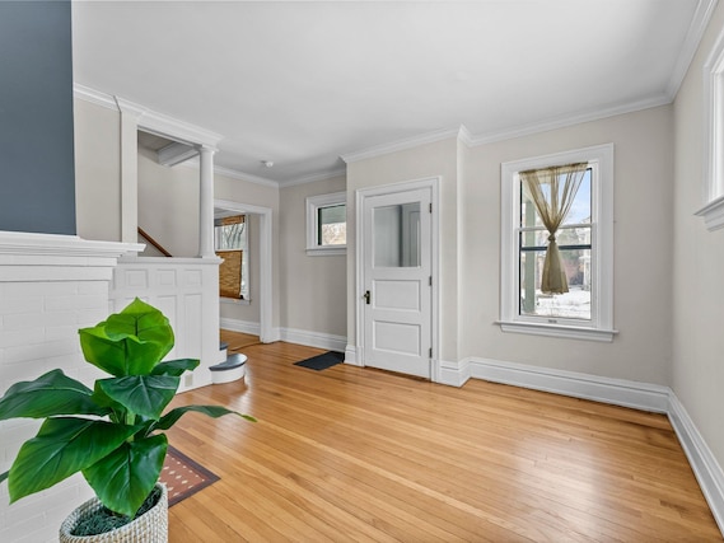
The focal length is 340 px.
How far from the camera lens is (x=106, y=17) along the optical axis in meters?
1.91

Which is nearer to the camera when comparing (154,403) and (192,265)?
(154,403)

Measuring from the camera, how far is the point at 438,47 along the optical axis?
2.08 meters

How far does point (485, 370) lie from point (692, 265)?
1.94 m

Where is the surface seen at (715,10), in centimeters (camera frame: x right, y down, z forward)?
(181, -133, 163)

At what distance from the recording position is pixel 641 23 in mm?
1822

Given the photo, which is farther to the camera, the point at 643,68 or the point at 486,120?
the point at 486,120

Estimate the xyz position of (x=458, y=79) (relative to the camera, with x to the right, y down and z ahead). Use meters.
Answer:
(0.71, -1.41, 2.43)

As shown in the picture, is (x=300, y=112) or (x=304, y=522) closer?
(x=304, y=522)

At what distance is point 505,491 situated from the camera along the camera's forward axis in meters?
1.73

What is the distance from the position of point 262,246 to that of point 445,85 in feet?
11.8

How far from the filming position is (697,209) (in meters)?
1.90

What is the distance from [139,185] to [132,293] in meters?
1.68

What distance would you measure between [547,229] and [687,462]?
76.4 inches

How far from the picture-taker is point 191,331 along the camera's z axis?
3265 millimetres

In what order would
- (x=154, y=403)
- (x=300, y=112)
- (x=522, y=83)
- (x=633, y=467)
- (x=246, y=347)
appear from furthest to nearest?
(x=246, y=347), (x=300, y=112), (x=522, y=83), (x=633, y=467), (x=154, y=403)

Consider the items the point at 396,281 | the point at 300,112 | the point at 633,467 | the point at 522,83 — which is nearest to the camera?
the point at 633,467

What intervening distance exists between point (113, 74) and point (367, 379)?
10.8ft

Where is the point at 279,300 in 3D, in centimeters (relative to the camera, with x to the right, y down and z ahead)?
(-129, 46, 536)

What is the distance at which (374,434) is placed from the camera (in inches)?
93.4

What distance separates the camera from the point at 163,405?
0.98 m

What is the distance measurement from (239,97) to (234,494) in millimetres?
2771

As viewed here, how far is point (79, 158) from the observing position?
8.73 ft
